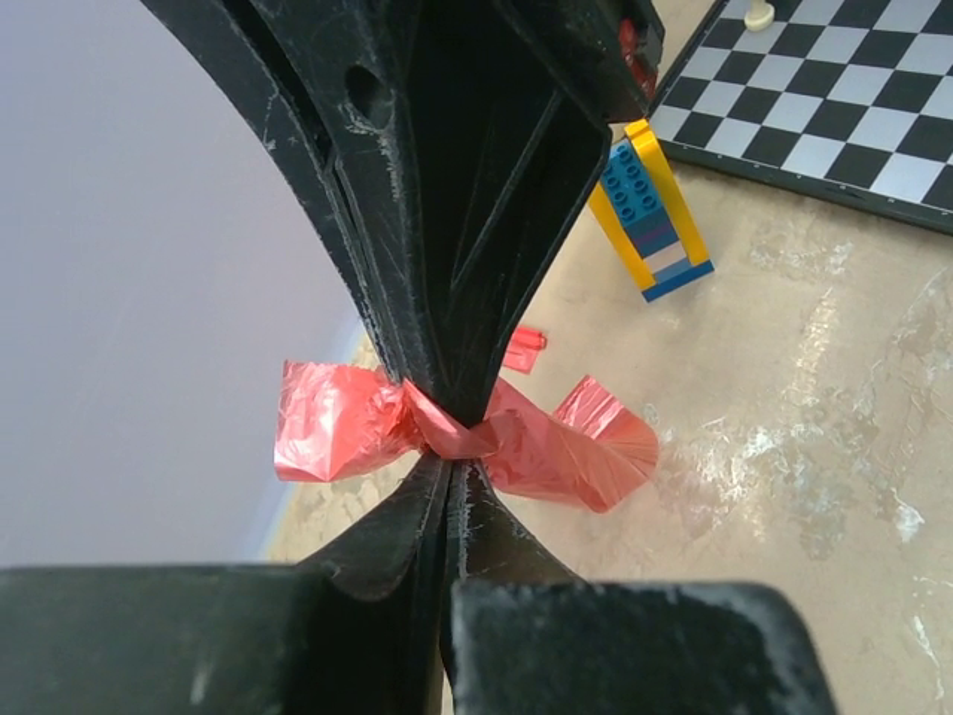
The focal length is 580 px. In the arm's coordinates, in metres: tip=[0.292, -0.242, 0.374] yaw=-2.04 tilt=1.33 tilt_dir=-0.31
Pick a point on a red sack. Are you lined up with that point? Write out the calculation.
Red sack: at (349, 423)
Spot straight below the gripper: (730, 573)
Error right in the image ≈ -0.017 m
Error up in the image ≈ 0.006 m
Image right, in the arm's axes = (cos(yaw), sin(yaw)) = (cos(-2.04), sin(-2.04)) = (-0.452, -0.892)
Image up, in the arm's axes = (-sin(yaw), cos(yaw)) = (0.892, -0.452)
Move = error right * image right + error up * image up = -0.017 * (-0.452, -0.892) + 0.006 * (0.892, -0.452) = (0.013, 0.012) m
Target = tip + move = (0.292, -0.242) + (0.013, 0.012) = (0.305, -0.230) m
Distance to move = sqrt(0.013^2 + 0.012^2) = 0.018 m
Lined up (within 0.02 m)? 0.018 < 0.02, so yes
